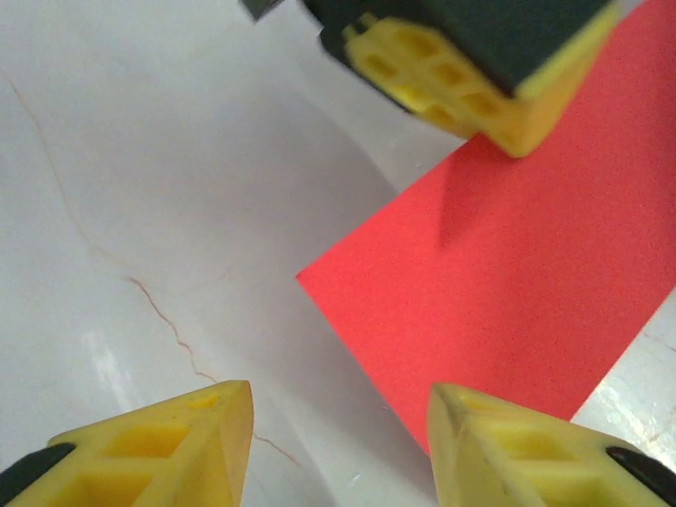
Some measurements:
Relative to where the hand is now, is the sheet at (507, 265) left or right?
Right
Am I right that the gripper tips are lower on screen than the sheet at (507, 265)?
Yes
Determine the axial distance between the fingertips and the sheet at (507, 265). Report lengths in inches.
Approx. 1.5 inches
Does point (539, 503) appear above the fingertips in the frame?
No
